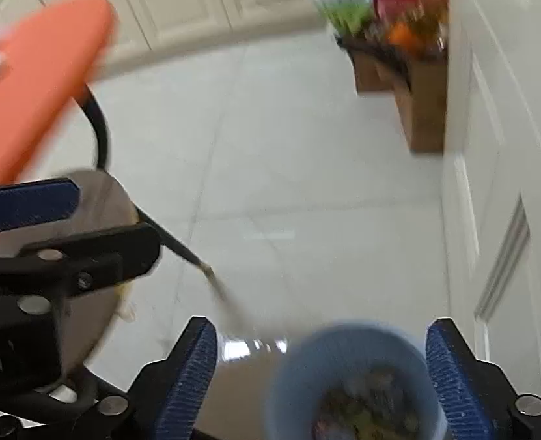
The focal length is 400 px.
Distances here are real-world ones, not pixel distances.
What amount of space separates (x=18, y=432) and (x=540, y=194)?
32.0cm

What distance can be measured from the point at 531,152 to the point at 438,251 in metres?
0.62

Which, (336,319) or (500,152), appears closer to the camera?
(500,152)

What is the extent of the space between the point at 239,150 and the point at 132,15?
0.92 metres

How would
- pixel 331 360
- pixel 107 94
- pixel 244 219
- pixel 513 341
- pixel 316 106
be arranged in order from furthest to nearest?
1. pixel 107 94
2. pixel 316 106
3. pixel 244 219
4. pixel 331 360
5. pixel 513 341

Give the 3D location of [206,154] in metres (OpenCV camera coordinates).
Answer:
(-0.203, -0.207, 1.244)

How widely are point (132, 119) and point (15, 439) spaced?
1.57 meters

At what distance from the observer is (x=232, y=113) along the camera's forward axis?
1326 mm

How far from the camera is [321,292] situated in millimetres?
875

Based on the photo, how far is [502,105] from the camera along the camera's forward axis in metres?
0.33

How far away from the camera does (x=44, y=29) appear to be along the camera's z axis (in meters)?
0.35

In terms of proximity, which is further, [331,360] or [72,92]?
[331,360]

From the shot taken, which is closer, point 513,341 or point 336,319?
point 513,341

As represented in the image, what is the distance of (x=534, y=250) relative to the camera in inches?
10.32

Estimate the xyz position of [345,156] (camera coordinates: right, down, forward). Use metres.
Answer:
(0.204, -0.176, 1.079)

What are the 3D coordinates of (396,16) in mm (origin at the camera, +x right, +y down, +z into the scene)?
(322, -547, 933)

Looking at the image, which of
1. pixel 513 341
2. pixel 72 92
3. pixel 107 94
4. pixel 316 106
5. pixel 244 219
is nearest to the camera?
pixel 72 92

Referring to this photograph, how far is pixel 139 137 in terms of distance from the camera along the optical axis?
140.5cm

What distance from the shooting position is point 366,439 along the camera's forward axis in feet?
2.01

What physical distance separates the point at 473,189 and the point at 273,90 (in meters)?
0.93

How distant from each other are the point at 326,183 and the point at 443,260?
0.37 m

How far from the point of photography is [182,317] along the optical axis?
937 mm

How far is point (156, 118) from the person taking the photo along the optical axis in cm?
144.1
